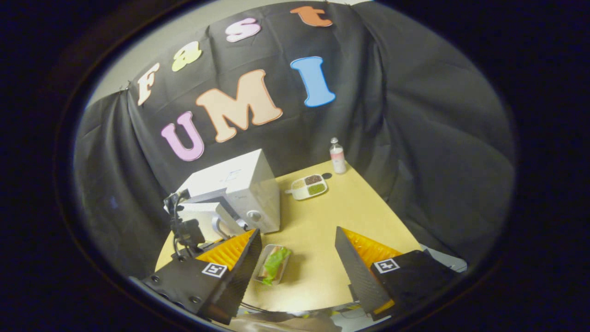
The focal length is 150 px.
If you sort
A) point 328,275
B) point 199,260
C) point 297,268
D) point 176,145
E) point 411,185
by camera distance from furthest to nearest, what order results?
point 411,185 → point 176,145 → point 297,268 → point 328,275 → point 199,260

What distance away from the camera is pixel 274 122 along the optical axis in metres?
0.683

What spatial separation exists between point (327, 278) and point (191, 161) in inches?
36.08

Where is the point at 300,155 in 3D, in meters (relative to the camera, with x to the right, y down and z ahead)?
(0.029, -0.090, 0.800)

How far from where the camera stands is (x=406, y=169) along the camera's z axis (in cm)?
75.6

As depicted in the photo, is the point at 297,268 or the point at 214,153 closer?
the point at 297,268

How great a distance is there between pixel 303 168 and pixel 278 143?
0.226 meters

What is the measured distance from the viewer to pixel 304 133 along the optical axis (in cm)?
73.8

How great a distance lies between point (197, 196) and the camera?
0.404 m

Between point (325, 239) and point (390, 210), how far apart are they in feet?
0.813

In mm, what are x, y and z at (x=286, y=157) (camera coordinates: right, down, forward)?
(-46, -78, 794)

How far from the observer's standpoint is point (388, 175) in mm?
888

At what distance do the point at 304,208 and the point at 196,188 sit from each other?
43.2 cm

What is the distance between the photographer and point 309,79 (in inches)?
22.69

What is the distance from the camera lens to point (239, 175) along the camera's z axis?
45.1cm

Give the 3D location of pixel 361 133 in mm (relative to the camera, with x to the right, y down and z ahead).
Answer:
(380, -241, 762)

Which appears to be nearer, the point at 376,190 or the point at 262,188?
the point at 262,188

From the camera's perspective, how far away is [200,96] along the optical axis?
53.8 centimetres

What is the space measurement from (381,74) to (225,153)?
102.2 cm

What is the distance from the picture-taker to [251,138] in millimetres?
708

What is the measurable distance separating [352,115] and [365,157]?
1.061 ft

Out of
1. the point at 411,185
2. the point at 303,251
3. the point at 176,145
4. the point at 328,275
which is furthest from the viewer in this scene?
the point at 411,185
